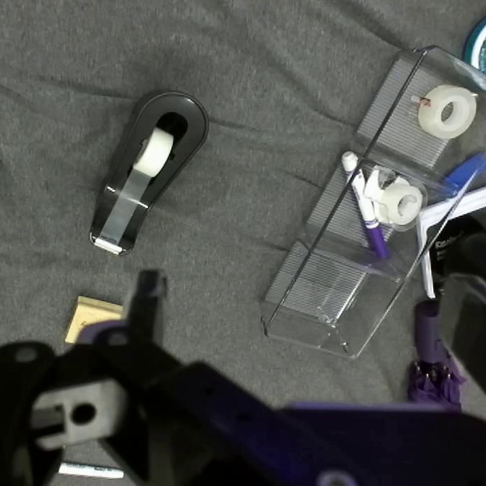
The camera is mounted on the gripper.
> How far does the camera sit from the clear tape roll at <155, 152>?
0.461 m.
